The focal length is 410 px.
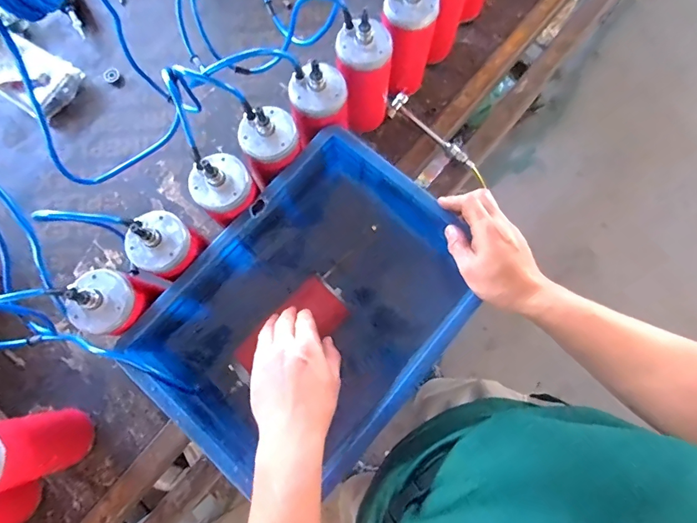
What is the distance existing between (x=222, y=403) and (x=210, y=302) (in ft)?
0.436

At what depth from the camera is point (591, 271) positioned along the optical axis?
4.666 ft

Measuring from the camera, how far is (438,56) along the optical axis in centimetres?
69.1

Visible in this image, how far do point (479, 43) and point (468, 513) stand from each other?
0.733m

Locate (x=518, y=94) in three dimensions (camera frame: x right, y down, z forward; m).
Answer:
(0.290, -0.284, 0.696)

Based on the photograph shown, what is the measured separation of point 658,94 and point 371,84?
4.694 ft

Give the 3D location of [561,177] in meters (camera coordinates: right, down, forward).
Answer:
(0.748, -0.293, 1.437)

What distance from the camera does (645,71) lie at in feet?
4.720

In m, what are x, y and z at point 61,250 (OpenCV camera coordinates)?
(-0.459, -0.018, 0.657)

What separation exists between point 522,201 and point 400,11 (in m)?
1.070

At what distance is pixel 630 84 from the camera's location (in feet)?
4.890

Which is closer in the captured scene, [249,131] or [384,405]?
[384,405]

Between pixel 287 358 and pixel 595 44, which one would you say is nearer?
pixel 287 358

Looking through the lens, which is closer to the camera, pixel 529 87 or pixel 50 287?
pixel 50 287

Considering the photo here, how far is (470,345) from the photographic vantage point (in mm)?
1400

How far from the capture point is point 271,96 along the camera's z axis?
704 mm

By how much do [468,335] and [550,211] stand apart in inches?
20.65

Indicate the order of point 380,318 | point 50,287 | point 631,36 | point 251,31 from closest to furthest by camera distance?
point 50,287, point 380,318, point 251,31, point 631,36

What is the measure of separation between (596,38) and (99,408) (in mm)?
1842

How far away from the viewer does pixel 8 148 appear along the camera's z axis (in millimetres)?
710

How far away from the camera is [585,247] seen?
1.413 meters

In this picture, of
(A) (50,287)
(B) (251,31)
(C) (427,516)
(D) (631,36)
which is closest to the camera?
(C) (427,516)

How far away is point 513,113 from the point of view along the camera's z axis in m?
0.704
